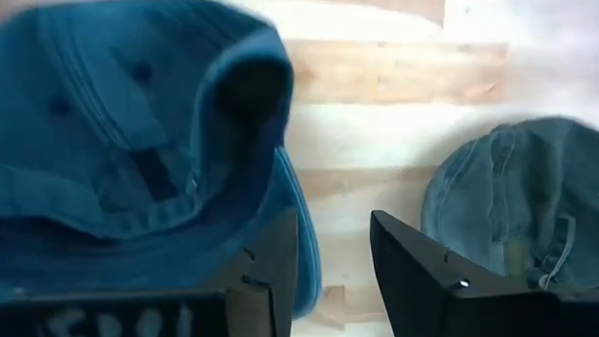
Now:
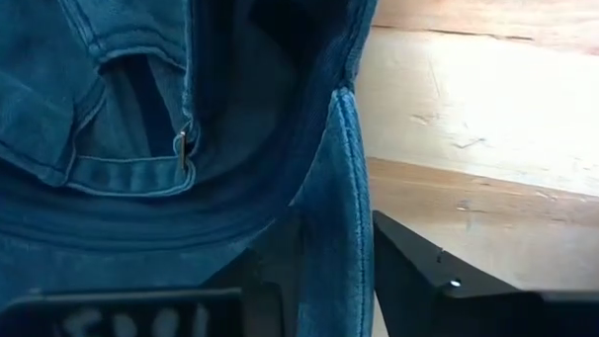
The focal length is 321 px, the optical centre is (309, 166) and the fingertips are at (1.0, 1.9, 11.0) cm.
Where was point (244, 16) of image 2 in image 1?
[211, 108]
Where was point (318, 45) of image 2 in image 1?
[261, 121]
